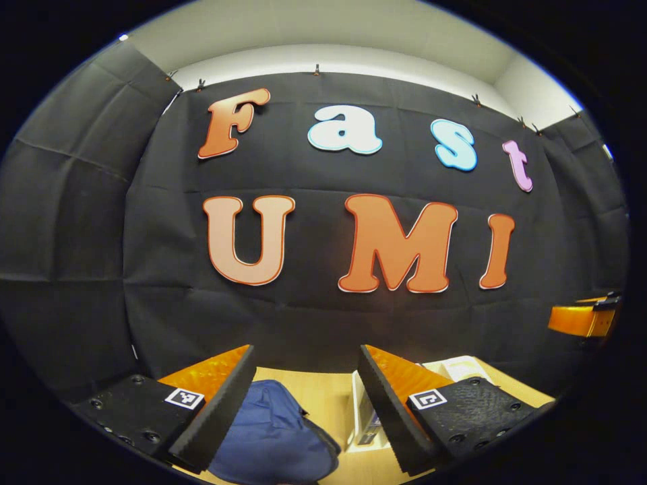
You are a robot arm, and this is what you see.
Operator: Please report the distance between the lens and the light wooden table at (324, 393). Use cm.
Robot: roughly 55 cm
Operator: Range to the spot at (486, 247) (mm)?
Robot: roughly 632 mm
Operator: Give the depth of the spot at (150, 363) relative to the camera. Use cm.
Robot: roughly 52 cm
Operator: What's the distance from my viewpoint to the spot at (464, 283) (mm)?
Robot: roughly 636 mm
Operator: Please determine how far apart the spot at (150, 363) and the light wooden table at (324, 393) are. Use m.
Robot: roughly 0.70 m
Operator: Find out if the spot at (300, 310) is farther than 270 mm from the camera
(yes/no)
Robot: yes
